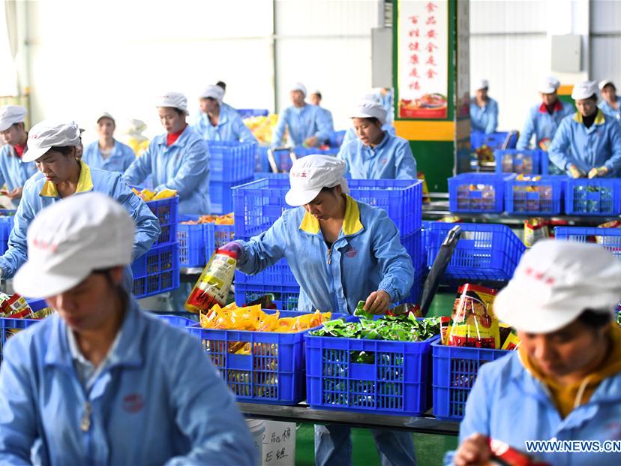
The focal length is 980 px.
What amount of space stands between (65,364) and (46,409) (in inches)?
4.6

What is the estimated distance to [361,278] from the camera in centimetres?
431

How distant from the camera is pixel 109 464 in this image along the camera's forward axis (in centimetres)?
212

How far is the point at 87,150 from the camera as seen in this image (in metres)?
9.40

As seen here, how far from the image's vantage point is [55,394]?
2.14 meters

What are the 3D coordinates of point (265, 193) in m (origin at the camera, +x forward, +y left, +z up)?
(5.28, 0.24, 0.21)

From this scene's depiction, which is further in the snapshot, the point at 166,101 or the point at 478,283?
the point at 166,101

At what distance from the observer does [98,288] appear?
2053 millimetres

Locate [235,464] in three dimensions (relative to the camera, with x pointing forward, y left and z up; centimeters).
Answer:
(208, 16, -49)

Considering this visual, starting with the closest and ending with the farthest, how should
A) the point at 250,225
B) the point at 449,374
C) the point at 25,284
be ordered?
the point at 25,284
the point at 449,374
the point at 250,225

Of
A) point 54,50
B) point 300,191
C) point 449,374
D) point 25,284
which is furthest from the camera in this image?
point 54,50

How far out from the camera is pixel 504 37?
64.3 feet

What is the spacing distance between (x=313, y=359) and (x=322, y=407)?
170 millimetres

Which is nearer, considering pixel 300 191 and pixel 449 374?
pixel 449 374

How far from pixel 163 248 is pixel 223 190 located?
9.88ft

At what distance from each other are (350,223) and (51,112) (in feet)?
65.0

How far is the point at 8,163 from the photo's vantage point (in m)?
7.44

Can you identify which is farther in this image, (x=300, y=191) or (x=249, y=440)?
(x=300, y=191)

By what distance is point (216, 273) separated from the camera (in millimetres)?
3866

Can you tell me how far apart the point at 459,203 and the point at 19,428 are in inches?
241

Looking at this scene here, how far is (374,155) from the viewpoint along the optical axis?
7.10 metres

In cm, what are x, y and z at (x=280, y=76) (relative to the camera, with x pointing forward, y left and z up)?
(2118, 64, 337)

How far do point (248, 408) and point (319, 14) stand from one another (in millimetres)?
18004
